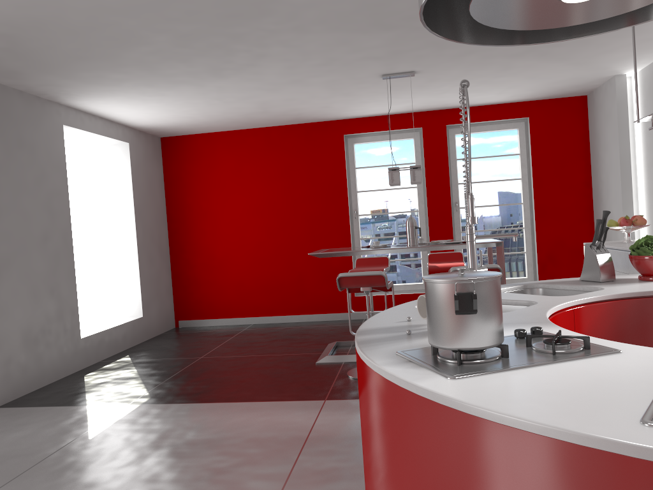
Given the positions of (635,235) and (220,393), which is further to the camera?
(635,235)

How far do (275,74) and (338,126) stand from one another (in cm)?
239

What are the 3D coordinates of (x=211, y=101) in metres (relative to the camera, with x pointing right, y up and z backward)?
(-1.19, 1.48, -5.84)

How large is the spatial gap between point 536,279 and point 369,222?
7.30ft

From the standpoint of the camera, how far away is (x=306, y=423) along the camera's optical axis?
3.56 meters

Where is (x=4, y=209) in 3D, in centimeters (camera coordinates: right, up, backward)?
(-264, 29, -464)

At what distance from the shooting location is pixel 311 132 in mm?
7373

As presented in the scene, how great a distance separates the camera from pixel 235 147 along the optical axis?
7.53 m

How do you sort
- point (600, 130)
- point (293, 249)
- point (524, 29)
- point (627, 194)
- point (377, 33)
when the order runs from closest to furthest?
point (524, 29) → point (377, 33) → point (627, 194) → point (600, 130) → point (293, 249)

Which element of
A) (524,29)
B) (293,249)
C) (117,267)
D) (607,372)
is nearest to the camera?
(607,372)

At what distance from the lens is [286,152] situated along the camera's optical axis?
24.4 feet

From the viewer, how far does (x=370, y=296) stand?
20.3 feet

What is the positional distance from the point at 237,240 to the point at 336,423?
4.41 m

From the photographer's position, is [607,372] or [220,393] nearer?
[607,372]

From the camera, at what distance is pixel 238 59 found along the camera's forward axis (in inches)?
176

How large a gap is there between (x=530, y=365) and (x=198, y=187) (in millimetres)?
6826

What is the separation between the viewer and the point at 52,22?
3482mm

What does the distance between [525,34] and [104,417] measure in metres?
3.71

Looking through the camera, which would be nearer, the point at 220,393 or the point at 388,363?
the point at 388,363

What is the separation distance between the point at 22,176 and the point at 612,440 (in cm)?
515

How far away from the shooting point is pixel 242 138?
7.51m

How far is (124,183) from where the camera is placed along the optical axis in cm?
683

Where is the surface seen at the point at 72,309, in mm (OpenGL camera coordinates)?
(-2457, -620, -5468)
